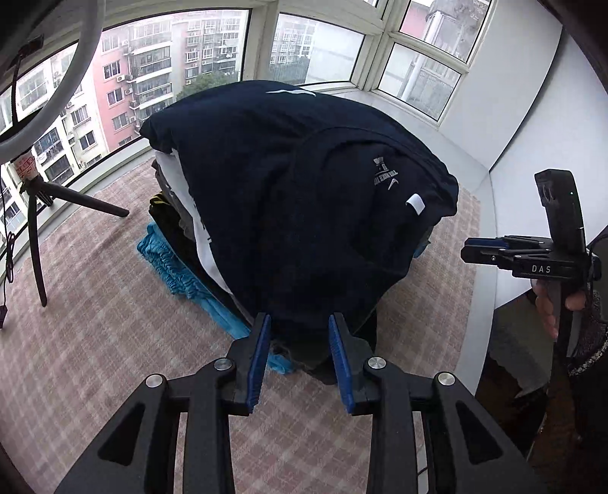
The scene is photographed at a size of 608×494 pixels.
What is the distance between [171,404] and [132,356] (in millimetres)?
292

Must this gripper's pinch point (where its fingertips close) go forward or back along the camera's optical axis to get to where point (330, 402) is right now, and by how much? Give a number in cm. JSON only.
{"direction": "forward", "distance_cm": 13.5}

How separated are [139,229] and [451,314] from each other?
2.133ft

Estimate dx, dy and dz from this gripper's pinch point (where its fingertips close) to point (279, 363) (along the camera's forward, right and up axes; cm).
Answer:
(14.4, -2.7, -10.3)

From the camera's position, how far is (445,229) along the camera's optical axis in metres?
0.546

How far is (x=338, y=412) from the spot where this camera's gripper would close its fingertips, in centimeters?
22.3

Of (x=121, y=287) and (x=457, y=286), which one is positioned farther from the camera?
(x=457, y=286)

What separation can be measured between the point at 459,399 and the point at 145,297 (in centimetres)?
40.0

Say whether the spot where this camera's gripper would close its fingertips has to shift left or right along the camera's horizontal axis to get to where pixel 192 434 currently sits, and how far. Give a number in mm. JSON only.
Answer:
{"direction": "left", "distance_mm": 29}

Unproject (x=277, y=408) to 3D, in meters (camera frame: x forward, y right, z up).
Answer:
(0.253, -0.030, -0.199)

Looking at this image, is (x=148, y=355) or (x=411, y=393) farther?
(x=148, y=355)

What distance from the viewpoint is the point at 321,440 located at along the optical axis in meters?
0.230

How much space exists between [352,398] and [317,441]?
0.254 meters

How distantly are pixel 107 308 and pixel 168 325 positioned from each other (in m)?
0.127

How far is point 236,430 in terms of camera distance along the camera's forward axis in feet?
0.733

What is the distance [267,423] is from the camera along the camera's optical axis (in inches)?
9.36

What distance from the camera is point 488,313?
0.394 m

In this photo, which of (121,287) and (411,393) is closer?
(411,393)

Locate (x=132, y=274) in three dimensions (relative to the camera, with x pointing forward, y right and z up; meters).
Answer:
(0.329, -0.296, -0.035)

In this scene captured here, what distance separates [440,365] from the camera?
312 millimetres

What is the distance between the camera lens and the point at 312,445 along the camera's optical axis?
0.224m

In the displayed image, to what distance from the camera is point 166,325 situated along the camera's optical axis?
293mm

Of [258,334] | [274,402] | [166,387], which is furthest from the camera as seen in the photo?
[274,402]

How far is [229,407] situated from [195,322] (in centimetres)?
28.2

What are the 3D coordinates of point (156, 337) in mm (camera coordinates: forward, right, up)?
(279, -212, -121)

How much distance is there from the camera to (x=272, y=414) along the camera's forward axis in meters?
0.246

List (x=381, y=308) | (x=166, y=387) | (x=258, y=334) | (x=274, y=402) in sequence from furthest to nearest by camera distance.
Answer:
1. (x=381, y=308)
2. (x=274, y=402)
3. (x=258, y=334)
4. (x=166, y=387)
